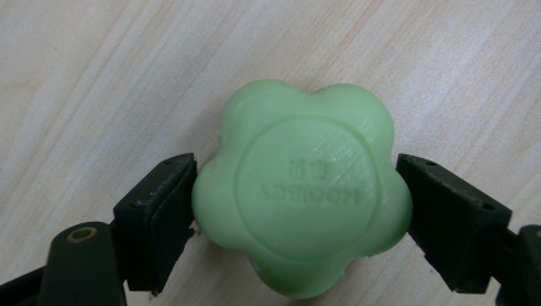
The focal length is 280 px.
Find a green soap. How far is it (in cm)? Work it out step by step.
Position in the image: (303, 199)
Endpoints: (270, 286), (347, 85)
Span in the image = √((347 - 270)² + (286 - 85)²) = 215 px
Actual span ≈ 5.7 cm
Depth = focal length · actual span / span in the image = 280 · 5.7 / 215 = 7.4 cm
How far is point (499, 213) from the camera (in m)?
0.061
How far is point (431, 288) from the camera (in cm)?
11.1
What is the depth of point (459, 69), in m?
0.108
